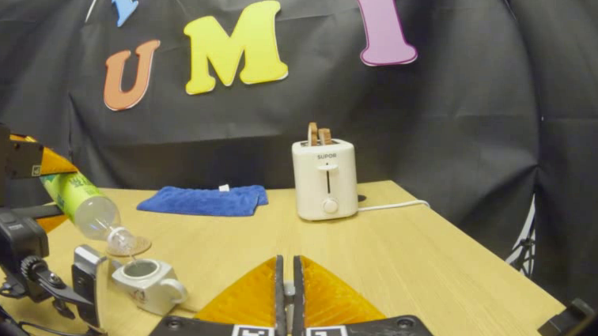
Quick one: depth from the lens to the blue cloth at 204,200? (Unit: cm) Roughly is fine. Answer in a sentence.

The camera sees the blue cloth at 204,200 at a depth of 63 centimeters.

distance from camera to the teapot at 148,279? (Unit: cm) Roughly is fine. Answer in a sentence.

The photo places the teapot at 148,279 at a depth of 19 centimeters.

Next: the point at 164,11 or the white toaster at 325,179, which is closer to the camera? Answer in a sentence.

From the camera's viewpoint, the closer of the point at 164,11 and the white toaster at 325,179 is the white toaster at 325,179.

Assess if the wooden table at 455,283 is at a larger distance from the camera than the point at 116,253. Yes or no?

No

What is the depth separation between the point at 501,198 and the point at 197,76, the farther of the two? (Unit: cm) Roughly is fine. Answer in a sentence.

How much farther the point at 197,76 is than the point at 501,198 from the camera: 21 centimeters.

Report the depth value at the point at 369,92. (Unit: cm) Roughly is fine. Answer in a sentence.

The photo places the point at 369,92 at a depth of 62 centimeters.

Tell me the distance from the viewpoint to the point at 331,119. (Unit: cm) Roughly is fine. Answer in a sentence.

The camera is separated from the point at 331,119 by 67 centimeters.

